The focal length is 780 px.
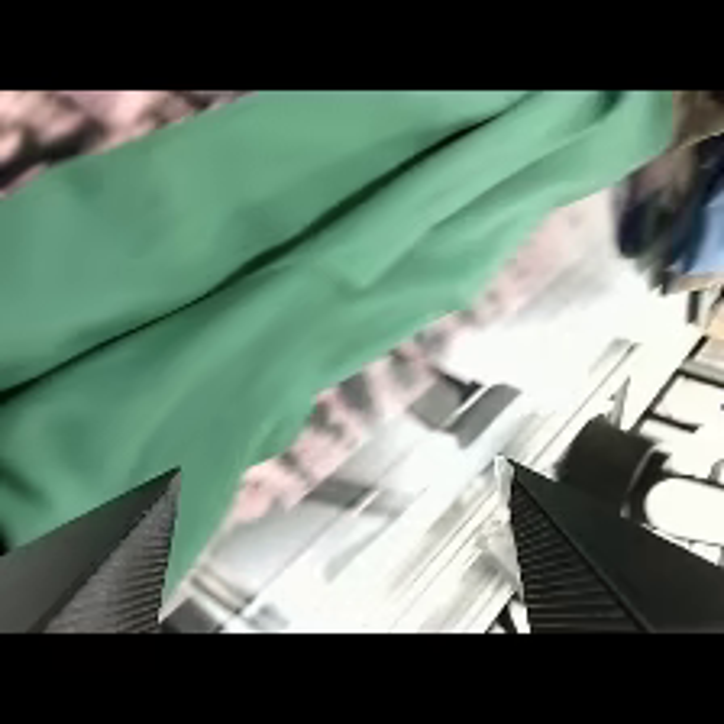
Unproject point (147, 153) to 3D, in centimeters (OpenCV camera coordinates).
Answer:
(-6.6, -7.6, 26.7)

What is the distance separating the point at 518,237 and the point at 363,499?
0.206 m

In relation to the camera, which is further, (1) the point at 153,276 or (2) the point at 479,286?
(2) the point at 479,286

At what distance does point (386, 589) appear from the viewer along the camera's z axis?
0.602 metres

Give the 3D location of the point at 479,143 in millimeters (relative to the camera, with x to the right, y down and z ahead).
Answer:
(70, -114, 382)

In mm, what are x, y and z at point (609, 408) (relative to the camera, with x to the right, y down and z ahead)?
(296, 37, 845)

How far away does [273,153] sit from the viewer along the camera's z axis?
304 mm

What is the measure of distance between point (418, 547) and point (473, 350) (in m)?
0.167

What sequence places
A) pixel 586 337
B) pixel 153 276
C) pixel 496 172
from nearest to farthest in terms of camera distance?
pixel 153 276 → pixel 496 172 → pixel 586 337

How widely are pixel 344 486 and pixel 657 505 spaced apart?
0.359m

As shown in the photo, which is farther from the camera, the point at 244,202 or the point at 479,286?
the point at 479,286

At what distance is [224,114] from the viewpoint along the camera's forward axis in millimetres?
283

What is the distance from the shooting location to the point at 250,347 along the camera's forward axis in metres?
0.316

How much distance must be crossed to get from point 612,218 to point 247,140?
1.633ft

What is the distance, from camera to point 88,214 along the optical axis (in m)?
0.259

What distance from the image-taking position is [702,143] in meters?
0.775

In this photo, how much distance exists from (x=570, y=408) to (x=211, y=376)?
1.844ft

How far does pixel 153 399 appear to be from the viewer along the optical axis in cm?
30.0

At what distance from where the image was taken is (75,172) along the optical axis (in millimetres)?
252

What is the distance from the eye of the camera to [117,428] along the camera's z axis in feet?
0.979

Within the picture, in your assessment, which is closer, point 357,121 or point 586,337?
point 357,121

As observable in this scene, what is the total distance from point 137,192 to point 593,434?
61.3 cm

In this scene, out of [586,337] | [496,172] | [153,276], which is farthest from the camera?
[586,337]
